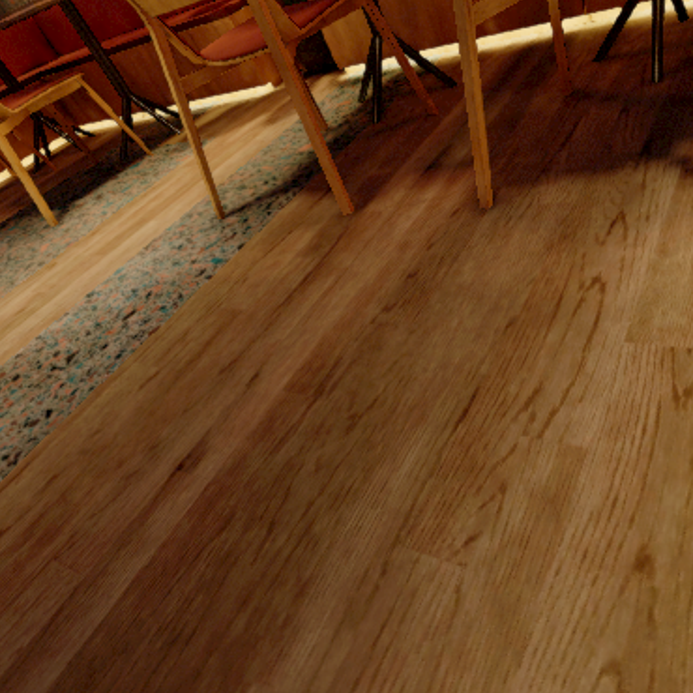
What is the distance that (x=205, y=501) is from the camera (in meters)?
1.07

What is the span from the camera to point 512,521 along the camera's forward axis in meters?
0.78

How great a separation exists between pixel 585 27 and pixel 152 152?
2.14 metres

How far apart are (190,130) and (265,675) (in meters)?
1.51

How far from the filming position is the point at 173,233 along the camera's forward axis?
6.82ft

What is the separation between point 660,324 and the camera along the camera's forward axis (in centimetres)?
88

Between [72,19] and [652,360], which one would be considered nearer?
[652,360]

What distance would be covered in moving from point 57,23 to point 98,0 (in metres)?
0.58

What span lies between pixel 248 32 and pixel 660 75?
119cm

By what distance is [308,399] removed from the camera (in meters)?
1.14

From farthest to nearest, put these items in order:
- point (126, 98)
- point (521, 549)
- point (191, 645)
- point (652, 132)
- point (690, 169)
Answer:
point (126, 98), point (652, 132), point (690, 169), point (191, 645), point (521, 549)

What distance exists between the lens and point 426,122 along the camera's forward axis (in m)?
1.90

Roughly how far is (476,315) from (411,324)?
13 cm

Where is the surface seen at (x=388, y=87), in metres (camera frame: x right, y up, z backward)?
(0.18, 1.07, -2.35)

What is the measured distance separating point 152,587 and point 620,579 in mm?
669

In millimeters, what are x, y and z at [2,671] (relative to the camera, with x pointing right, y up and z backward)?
(-474, -449, -1008)

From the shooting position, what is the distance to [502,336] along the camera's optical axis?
102 centimetres

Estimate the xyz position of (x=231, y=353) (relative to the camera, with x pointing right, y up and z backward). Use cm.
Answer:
(-24, 0, -137)

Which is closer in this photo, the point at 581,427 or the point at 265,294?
the point at 581,427

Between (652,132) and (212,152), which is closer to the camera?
(652,132)

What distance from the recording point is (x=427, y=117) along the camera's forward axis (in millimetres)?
1926

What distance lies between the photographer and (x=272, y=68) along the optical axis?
3087 millimetres

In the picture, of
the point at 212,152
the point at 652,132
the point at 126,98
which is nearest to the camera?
the point at 652,132
